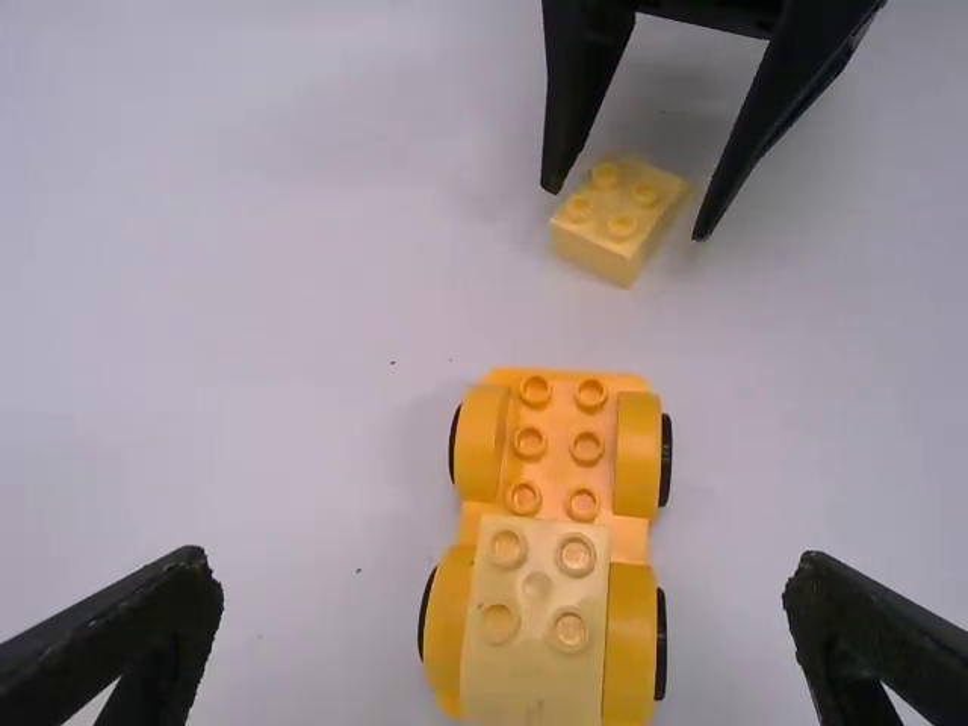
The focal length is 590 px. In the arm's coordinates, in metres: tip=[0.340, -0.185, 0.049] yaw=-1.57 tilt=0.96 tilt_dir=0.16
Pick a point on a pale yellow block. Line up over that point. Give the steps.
Pale yellow block: at (610, 226)
Where the gripper would land: (543, 608)
Error right in the image ~ 0.024 m
Error up in the image ~ 0.117 m
Image right, in the arm's axes = (cos(yaw), sin(yaw)) = (cos(-1.57), sin(-1.57)) = (0.001, -1.000)
Image up, in the arm's axes = (-sin(yaw), cos(yaw)) = (1.000, 0.001)
Move = error right * image right + error up * image up = 0.024 * (0.001, -1.000) + 0.117 * (1.000, 0.001) = (0.117, -0.024) m
Target = tip + move = (0.340, -0.185) + (0.117, -0.024) = (0.457, -0.209) m
Length of the move = sqrt(0.117**2 + (-0.024)**2) = 0.119 m
Already lined up (within 0.02 m)? 0.119 >= 0.02, so no
